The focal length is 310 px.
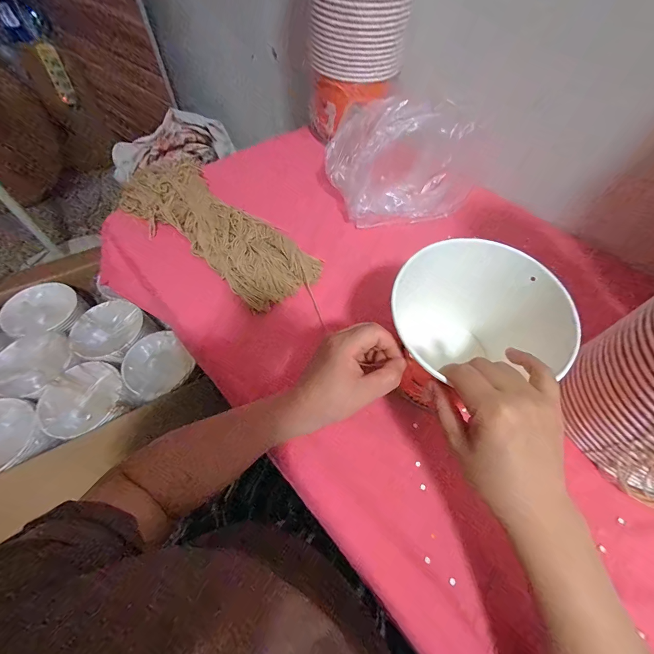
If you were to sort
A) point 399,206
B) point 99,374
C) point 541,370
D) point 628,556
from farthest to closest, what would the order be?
point 99,374, point 399,206, point 628,556, point 541,370

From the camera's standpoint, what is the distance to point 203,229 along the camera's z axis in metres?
0.460

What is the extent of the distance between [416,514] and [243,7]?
4.823ft

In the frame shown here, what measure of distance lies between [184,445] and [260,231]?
306mm

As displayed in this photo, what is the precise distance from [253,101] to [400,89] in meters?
0.974

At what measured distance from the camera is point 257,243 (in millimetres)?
446

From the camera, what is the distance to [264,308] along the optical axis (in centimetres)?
42.7

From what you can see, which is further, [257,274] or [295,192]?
[295,192]

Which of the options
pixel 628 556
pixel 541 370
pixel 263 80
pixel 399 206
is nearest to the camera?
pixel 541 370

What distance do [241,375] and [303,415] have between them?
17.0 cm

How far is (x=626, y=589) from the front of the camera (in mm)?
282

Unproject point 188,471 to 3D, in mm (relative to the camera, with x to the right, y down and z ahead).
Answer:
(-138, 145, 309)

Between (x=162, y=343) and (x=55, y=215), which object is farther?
(x=55, y=215)

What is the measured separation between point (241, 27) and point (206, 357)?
1.261 m

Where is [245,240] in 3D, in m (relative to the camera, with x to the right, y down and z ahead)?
(-0.117, -0.124, 0.444)

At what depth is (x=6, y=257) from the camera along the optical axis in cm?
152.3

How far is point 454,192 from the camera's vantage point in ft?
1.797

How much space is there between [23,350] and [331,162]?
0.818 m

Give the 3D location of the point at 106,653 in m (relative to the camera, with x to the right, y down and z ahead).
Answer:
(-0.168, 0.249, 0.236)

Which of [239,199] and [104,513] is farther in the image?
[239,199]

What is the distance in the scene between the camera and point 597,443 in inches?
12.75

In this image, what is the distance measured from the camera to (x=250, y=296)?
42.8 cm

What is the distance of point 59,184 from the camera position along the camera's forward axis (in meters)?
1.520
